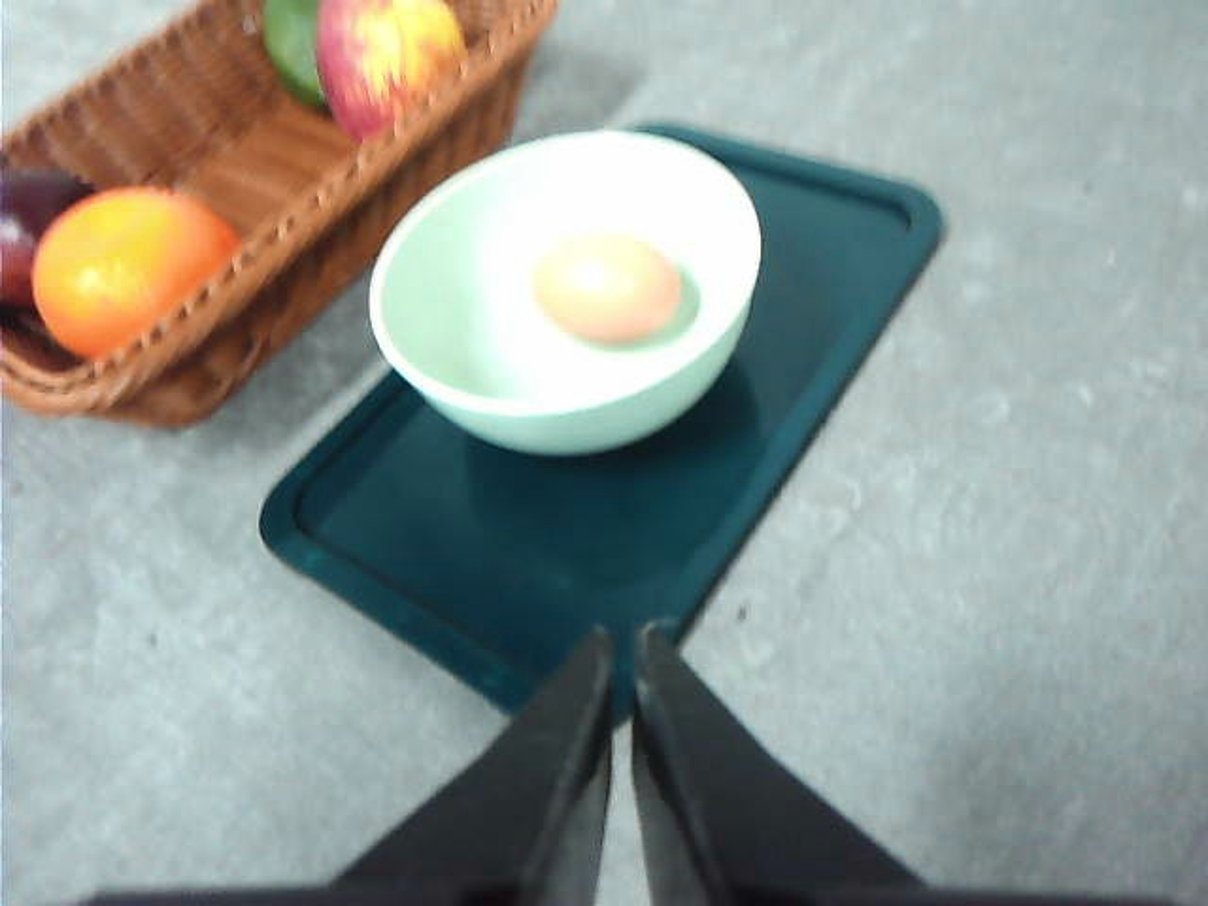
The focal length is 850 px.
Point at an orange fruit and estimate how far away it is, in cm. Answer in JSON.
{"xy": [123, 255], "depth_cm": 31.8}
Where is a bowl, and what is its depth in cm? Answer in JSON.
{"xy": [459, 321], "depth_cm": 32.8}
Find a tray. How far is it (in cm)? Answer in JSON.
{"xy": [484, 552], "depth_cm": 29.9}
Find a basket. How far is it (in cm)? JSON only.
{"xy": [191, 112], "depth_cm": 44.1}
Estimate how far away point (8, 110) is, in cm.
54.6
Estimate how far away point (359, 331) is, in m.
0.380
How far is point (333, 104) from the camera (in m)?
0.399
